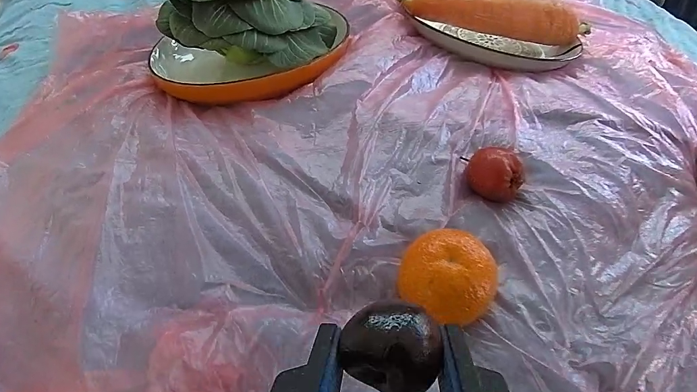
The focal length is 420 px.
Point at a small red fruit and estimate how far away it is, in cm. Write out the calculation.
Position in the image: (496, 173)
Endpoints: (464, 171), (524, 177)
Size in the image = √((524 - 464)² + (177 - 171)²) = 60 px
True size ≈ 3.4 cm
Distance from the camera = focal length × true size / size in the image = 420 × 3.4 / 60 = 23.8 cm
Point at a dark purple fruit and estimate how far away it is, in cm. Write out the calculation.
Position in the image: (389, 360)
Endpoints: (370, 387), (416, 306)
Size in the image = √((416 - 370)² + (387 - 306)²) = 93 px
True size ≈ 2.5 cm
Distance from the camera = focal length × true size / size in the image = 420 × 2.5 / 93 = 11.3 cm
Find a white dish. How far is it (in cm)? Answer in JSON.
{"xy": [492, 45], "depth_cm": 33.8}
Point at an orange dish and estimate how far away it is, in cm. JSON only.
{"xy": [222, 86], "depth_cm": 25.4}
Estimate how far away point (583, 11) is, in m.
0.460
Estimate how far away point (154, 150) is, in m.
0.223
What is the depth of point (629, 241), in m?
0.219
